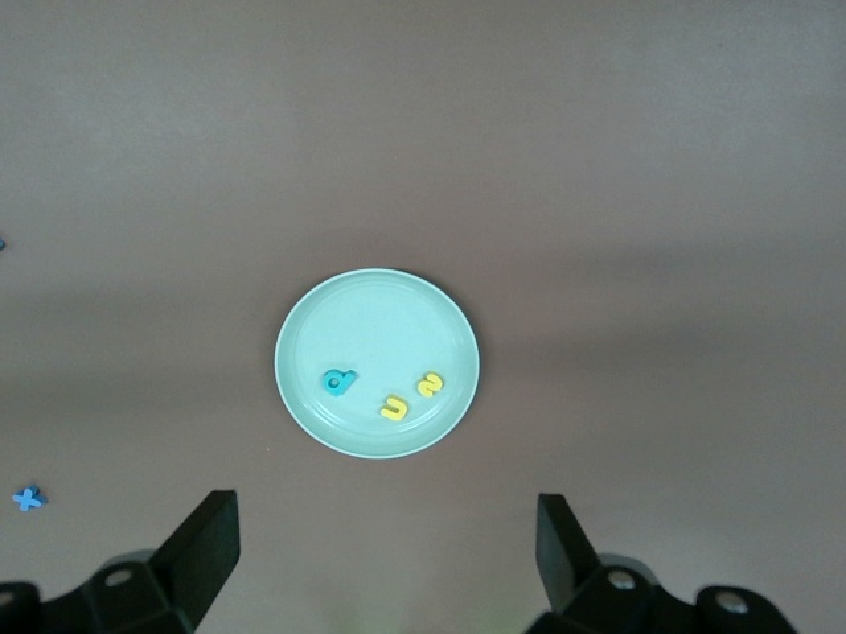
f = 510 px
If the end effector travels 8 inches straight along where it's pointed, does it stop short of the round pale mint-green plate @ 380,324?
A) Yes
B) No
A
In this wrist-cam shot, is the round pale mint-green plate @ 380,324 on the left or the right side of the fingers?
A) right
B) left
B
